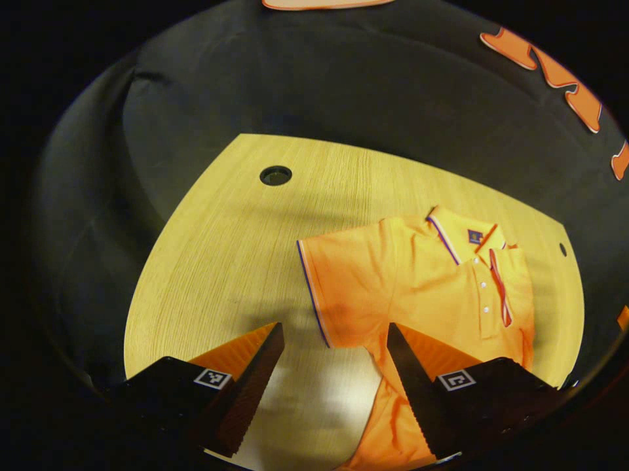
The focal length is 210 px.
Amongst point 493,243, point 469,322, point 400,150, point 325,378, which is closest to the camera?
point 325,378

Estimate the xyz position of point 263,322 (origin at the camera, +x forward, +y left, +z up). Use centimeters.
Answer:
(22.1, 6.2, -11.4)

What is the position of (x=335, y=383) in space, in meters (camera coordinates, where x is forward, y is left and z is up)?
(0.180, -0.018, -0.188)

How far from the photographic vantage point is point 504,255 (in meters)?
0.282

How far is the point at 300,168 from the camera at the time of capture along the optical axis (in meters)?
0.393

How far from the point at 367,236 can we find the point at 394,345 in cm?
20.4

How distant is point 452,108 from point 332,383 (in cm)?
54.1

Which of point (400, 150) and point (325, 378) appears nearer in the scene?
point (325, 378)

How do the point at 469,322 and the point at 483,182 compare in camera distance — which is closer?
the point at 469,322

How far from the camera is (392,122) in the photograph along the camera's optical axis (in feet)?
1.132

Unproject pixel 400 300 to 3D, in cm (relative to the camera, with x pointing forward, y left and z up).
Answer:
(24.4, -11.0, -9.7)

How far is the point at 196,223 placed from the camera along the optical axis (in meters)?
0.299

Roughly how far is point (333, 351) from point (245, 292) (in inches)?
5.21

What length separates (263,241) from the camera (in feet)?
0.949

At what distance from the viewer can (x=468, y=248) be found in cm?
29.4

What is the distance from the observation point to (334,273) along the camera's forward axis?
0.873 feet

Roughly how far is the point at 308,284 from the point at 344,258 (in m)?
0.064

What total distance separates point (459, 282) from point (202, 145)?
62.6 centimetres

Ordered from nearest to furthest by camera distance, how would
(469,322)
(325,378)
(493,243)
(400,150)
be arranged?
(325,378)
(469,322)
(493,243)
(400,150)

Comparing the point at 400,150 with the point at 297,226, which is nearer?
the point at 297,226

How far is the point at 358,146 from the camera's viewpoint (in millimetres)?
427

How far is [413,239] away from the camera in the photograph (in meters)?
0.302

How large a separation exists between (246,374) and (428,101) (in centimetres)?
48.4
